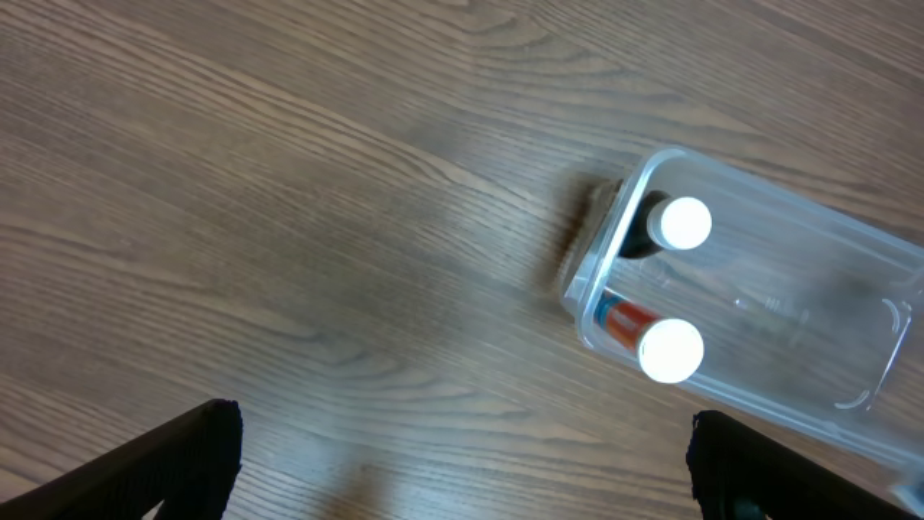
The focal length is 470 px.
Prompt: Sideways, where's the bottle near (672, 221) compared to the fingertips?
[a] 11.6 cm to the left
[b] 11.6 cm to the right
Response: b

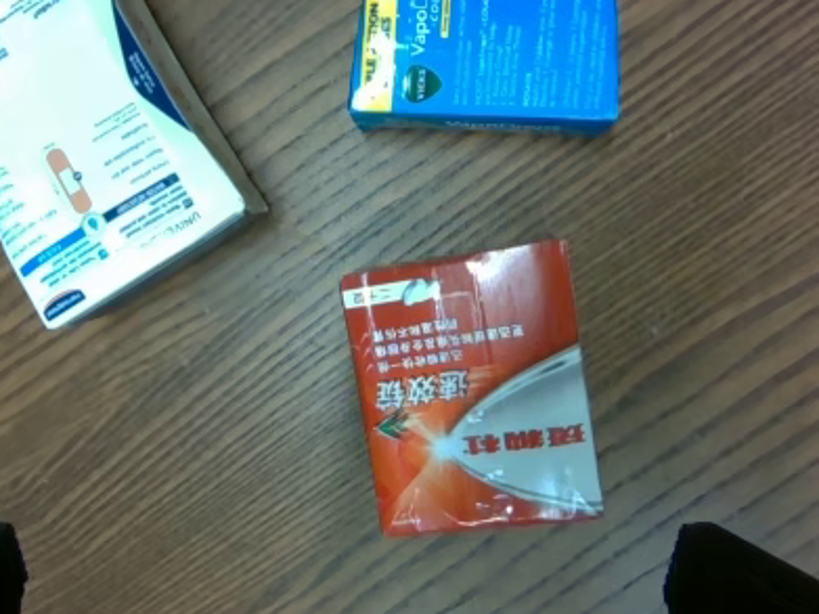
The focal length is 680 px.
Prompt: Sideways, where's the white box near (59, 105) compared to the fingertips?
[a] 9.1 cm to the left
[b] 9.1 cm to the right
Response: a

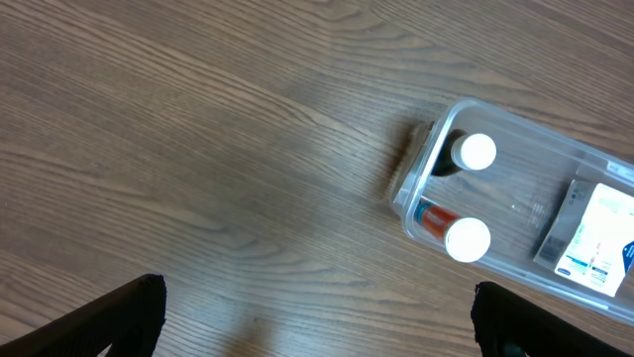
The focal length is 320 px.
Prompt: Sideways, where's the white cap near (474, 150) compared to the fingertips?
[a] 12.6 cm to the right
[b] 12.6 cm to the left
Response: a

